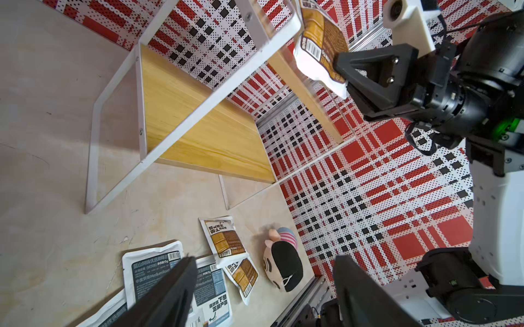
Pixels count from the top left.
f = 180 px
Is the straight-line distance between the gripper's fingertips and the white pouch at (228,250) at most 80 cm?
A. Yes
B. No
A
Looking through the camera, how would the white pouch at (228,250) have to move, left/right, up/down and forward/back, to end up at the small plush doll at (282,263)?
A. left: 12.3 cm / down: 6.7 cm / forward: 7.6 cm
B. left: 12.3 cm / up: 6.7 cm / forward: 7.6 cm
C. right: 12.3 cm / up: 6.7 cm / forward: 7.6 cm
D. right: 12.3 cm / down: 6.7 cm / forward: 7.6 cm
D
